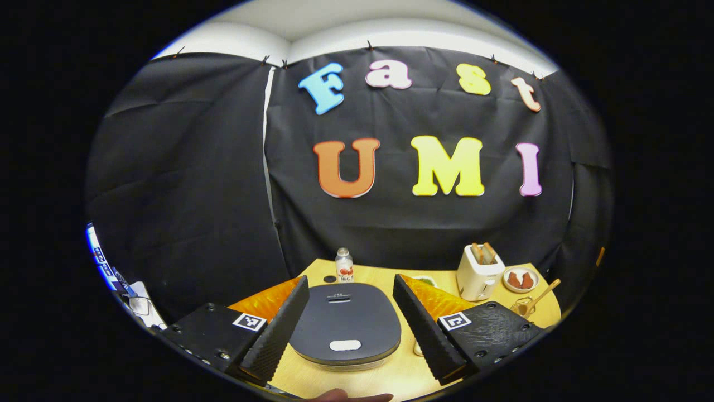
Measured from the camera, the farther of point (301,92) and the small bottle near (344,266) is point (301,92).
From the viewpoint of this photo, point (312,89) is 81 centimetres away.
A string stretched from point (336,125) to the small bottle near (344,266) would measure 73 centimetres.
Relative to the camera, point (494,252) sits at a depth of 42 centimetres.
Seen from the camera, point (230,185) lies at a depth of 72 centimetres.
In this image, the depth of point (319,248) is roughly 94 centimetres.
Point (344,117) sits 81 centimetres from the camera.
